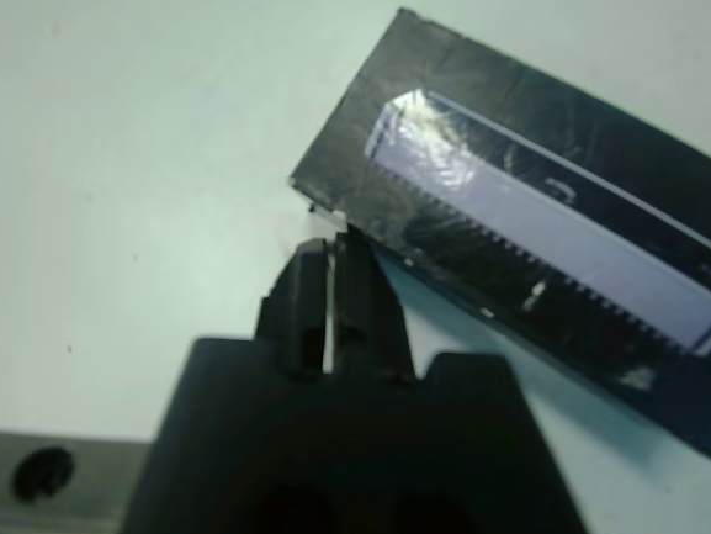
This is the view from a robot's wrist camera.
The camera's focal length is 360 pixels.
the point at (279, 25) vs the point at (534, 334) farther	The point at (279, 25)
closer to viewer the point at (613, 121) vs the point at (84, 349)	The point at (613, 121)
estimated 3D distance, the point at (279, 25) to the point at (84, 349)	0.140 metres
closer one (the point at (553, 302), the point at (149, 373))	The point at (553, 302)
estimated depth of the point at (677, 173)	0.084 metres
